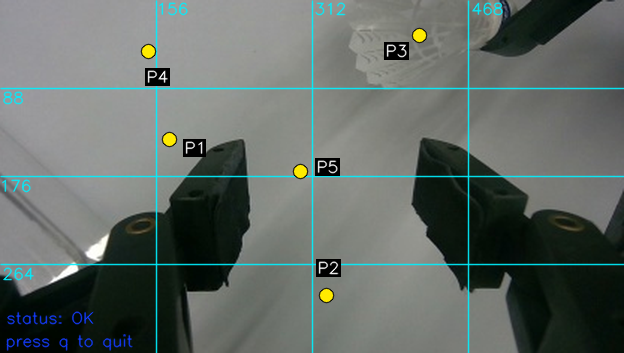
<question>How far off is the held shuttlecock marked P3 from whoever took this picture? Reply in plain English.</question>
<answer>Roughly 15.5 centimeters from the viewpoint.</answer>
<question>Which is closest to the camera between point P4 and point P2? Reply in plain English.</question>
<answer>Point P2 is closest.</answer>
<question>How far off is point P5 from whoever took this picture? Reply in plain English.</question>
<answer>That's 18.2 centimeters.</answer>
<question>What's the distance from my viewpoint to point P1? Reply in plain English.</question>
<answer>Approximately 17.9 centimeters.</answer>
